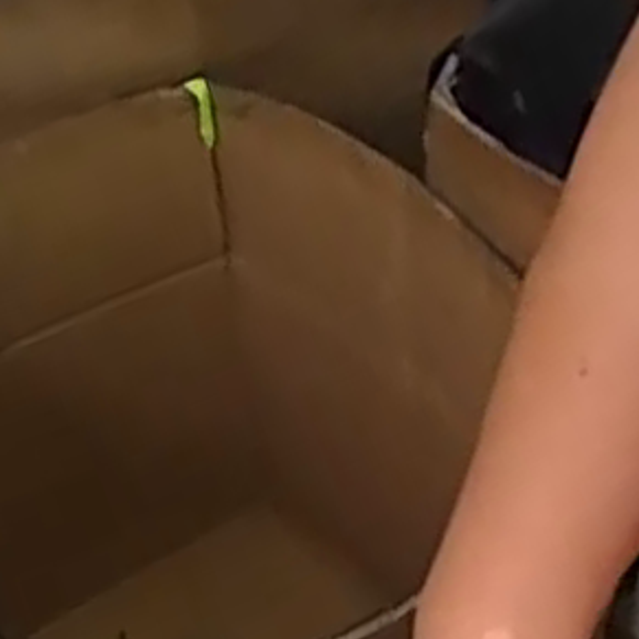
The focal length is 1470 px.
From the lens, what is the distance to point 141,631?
1331 millimetres

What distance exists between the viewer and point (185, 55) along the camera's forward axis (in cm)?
128.3

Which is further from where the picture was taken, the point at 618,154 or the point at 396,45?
the point at 396,45

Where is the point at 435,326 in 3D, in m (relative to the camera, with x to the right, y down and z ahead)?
(0.082, 0.005, 1.034)

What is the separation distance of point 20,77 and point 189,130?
0.182 m

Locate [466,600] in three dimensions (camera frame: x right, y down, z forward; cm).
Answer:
(4.2, 7.9, 41.1)

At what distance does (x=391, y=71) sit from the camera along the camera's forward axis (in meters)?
1.378

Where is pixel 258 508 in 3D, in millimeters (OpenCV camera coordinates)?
(-58, 179, 1388)

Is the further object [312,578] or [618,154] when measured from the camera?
[312,578]

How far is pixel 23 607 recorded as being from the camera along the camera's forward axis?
129.2 centimetres

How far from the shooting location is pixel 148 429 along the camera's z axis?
1.306 meters

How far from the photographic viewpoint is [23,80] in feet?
4.135

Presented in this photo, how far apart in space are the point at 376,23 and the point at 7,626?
63.1 cm

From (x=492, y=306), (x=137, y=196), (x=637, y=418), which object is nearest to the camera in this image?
(x=637, y=418)

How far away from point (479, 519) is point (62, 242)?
793 millimetres

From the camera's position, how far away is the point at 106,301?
1223 mm

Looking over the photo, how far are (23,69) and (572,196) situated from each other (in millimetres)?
887

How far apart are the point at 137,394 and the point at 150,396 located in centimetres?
1.3

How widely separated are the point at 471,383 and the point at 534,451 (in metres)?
0.598

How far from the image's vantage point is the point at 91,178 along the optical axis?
45.05 inches

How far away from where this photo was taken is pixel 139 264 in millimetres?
1221

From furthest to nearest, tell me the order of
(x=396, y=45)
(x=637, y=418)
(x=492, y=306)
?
1. (x=396, y=45)
2. (x=492, y=306)
3. (x=637, y=418)

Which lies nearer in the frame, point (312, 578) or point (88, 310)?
point (88, 310)
